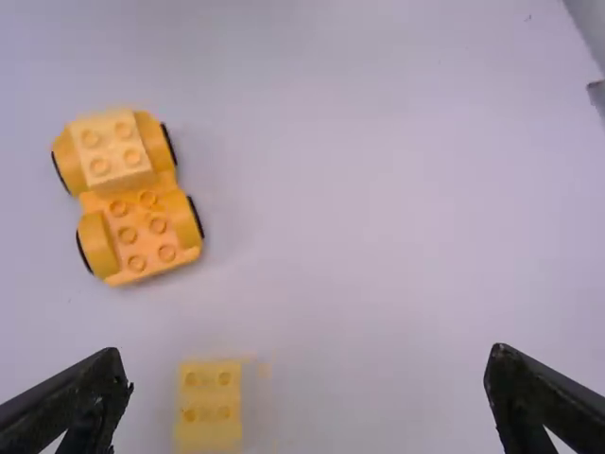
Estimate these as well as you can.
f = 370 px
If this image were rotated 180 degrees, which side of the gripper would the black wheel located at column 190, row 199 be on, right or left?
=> right
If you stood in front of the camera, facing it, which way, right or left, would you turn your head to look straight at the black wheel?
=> right
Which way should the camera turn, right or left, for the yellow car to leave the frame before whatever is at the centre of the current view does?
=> right
